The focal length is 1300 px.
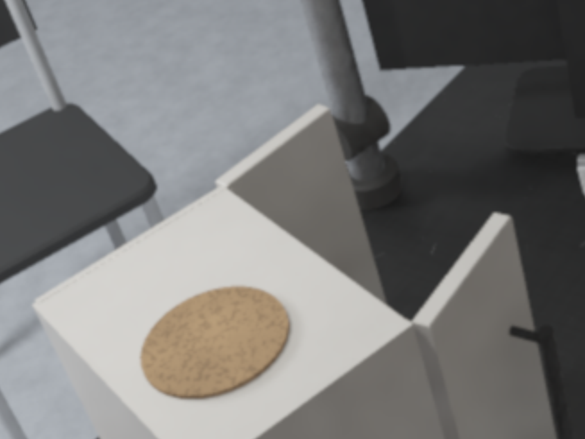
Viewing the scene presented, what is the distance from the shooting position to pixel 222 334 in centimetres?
89.2

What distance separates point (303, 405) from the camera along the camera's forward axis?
2.717 feet

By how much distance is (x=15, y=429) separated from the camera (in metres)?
2.43

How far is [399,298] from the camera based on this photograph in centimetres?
135.7

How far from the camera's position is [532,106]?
1.54m

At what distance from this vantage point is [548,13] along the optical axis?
1.45 metres

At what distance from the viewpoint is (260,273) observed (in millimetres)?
938

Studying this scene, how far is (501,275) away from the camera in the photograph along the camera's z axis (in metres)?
0.92

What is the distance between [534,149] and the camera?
147.9 cm
